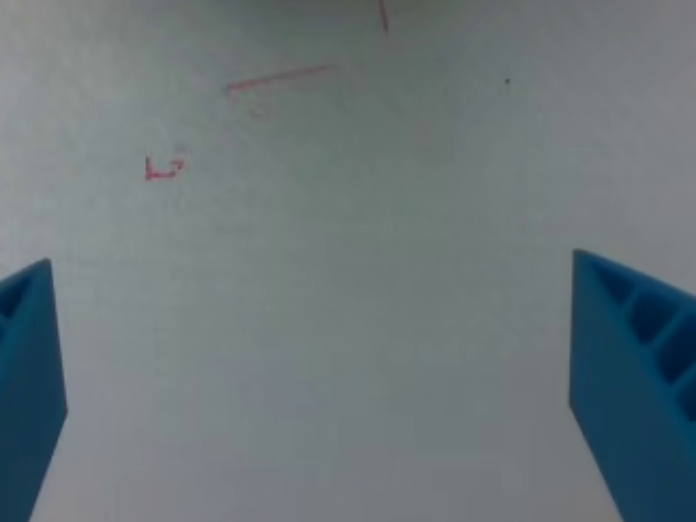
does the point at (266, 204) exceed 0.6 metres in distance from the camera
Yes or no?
No.
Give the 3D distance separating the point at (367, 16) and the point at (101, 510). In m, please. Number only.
0.152
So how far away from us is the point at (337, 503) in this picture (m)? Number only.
0.348
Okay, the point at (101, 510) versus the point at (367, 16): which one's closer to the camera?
point at (367, 16)
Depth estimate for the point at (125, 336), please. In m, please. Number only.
0.320
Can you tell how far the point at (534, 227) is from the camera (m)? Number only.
0.312
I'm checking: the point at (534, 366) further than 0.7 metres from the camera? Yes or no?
No.
